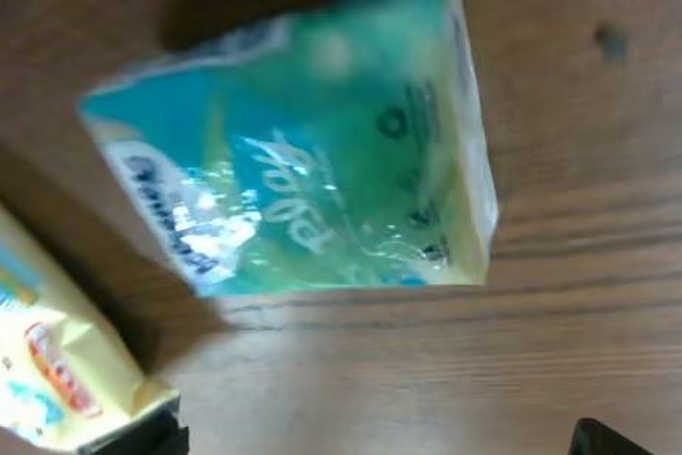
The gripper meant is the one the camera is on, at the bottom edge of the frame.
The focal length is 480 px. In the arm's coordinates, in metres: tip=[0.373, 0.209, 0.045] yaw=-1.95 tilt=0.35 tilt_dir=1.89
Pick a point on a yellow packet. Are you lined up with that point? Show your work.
Yellow packet: at (14, 347)
Going straight down, the gripper lands at: (425, 280)
Offset right in the picture ≈ -0.147 m
Offset up in the picture ≈ -0.045 m
Picture right, in the arm's axes = (cos(yaw), sin(yaw)) = (cos(-1.95), sin(-1.95)) = (-0.370, -0.929)
Picture up, in the arm's axes = (-sin(yaw), cos(yaw)) = (0.929, -0.370)
Move = offset right * picture right + offset up * picture up = -0.147 * (-0.370, -0.929) + (-0.045) * (0.929, -0.370) = (0.013, 0.153) m
Goal = tip + move = (0.373, 0.209) + (0.013, 0.153) = (0.386, 0.362) m
Distance to move = sqrt(0.013^2 + 0.153^2) = 0.154 m
Lined up (within 0.02 m)? 0.154 >= 0.02, so no
